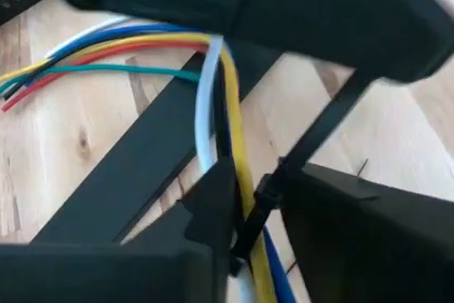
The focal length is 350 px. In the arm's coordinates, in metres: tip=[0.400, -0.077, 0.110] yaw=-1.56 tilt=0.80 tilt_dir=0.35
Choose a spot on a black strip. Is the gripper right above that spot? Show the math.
Black strip: at (131, 177)
Going straight down, the gripper lands at: (298, 209)
Error right in the picture: about -0.114 m
Error up in the picture: about 0.024 m
Picture right, in the arm's axes = (cos(yaw), sin(yaw)) = (cos(-1.56), sin(-1.56)) = (0.011, -1.000)
Picture up, in the arm's axes = (-sin(yaw), cos(yaw)) = (1.000, 0.011)
Move = error right * picture right + error up * picture up = -0.114 * (0.011, -1.000) + 0.024 * (1.000, 0.011) = (0.023, 0.114) m
Goal = tip + move = (0.400, -0.077) + (0.023, 0.114) = (0.423, 0.037) m
Length of the move = sqrt(0.023^2 + 0.114^2) = 0.116 m
Lined up (within 0.02 m)? 0.116 >= 0.02, so no
